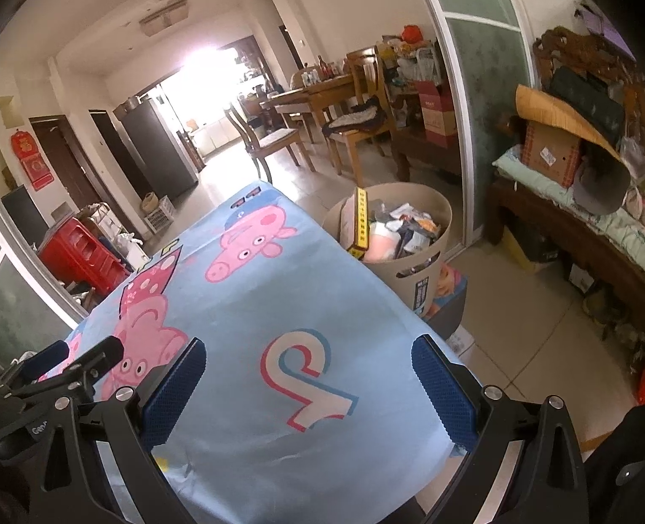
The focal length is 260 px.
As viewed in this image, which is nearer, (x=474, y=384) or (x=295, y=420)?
(x=474, y=384)

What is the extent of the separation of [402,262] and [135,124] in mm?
4549

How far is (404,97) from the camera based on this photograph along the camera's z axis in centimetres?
134.4

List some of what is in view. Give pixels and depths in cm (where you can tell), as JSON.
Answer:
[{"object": "tiled floor", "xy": [527, 322], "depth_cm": 73.9}, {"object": "yellow box", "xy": [359, 223], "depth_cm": 39.3}, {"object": "beige round bin", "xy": [419, 278], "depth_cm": 36.5}, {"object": "cluttered wooden bench", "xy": [570, 223]}]

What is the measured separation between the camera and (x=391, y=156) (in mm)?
2068

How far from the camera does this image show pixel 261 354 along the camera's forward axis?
260mm

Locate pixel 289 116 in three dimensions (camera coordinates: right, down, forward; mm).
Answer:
(-372, -1716, 2680)

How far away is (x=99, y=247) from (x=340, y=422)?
1749mm

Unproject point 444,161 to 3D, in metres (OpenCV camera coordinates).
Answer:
(0.637, -0.525, 1.162)

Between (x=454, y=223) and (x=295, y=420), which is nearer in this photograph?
(x=295, y=420)

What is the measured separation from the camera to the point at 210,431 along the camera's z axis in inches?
8.15

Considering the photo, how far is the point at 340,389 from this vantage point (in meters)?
0.210

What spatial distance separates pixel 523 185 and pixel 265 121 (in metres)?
4.664

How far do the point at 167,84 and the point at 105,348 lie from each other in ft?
18.501

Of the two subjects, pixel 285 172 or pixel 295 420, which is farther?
pixel 285 172

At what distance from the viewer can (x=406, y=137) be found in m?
1.390

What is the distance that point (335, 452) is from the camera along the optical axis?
0.171m

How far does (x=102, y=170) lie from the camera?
2.108m
